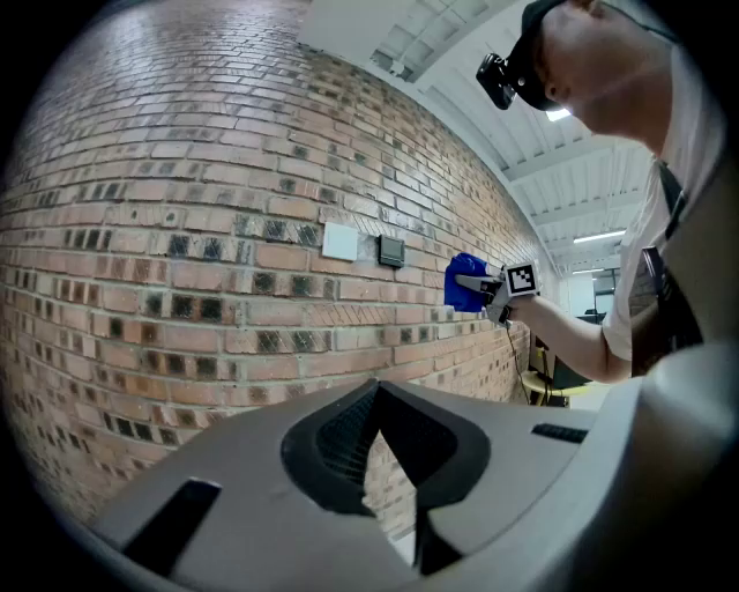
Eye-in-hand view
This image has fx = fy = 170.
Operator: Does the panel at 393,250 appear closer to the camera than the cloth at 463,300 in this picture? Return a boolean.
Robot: false
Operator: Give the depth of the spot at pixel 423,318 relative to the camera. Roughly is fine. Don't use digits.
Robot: five hundred sixty millimetres
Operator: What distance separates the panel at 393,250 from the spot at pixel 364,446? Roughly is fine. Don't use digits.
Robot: four hundred seventy millimetres
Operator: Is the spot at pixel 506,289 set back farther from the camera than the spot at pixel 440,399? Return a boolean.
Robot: true
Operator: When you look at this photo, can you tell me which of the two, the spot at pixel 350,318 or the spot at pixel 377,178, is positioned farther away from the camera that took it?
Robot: the spot at pixel 377,178
